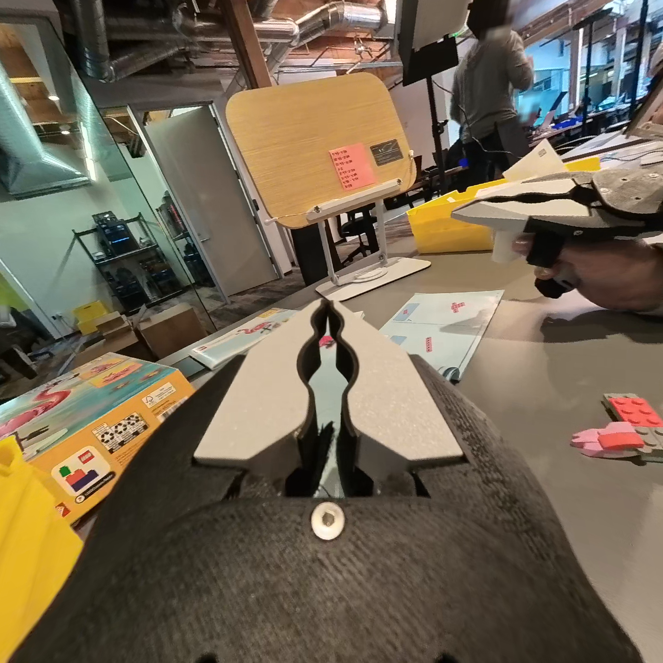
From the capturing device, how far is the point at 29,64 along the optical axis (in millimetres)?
2823

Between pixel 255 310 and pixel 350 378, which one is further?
pixel 255 310

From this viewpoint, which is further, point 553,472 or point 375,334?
point 553,472

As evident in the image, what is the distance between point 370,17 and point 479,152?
10.365 ft

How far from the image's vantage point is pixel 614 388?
0.653 feet

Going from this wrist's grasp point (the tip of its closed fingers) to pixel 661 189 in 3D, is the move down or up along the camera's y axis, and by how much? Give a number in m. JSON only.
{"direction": "up", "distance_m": 0.095}

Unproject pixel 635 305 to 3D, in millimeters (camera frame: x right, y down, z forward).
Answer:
(265, -22, 242)

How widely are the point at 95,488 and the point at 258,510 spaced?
0.908ft

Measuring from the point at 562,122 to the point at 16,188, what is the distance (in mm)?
8257

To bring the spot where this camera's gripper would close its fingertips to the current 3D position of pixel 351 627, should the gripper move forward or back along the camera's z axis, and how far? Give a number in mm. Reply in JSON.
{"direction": "back", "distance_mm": 113}

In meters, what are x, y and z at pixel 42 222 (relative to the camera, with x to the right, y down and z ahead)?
(-4.817, -1.820, 4.633)

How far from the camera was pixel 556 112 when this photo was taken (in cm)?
446.2

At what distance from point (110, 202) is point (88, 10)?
12.306ft

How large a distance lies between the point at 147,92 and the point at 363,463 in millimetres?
4513

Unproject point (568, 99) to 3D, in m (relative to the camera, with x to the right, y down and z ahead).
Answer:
(4.158, -4.073, 4.879)

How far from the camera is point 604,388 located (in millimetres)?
202

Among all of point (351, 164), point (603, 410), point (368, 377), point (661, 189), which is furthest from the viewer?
point (351, 164)

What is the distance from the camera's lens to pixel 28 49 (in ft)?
8.17

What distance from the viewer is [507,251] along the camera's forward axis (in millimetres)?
271

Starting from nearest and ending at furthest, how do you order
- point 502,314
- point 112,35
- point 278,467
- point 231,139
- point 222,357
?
point 278,467 → point 502,314 → point 222,357 → point 112,35 → point 231,139

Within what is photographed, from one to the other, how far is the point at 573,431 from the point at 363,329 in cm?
17.3

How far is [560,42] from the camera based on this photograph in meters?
4.84

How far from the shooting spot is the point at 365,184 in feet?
1.79

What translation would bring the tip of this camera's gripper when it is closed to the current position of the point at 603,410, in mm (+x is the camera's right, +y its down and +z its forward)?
(183, 68, 35)

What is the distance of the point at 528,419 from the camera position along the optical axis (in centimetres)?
19.7

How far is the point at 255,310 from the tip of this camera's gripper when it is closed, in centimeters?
328.5

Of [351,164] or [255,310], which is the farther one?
[255,310]
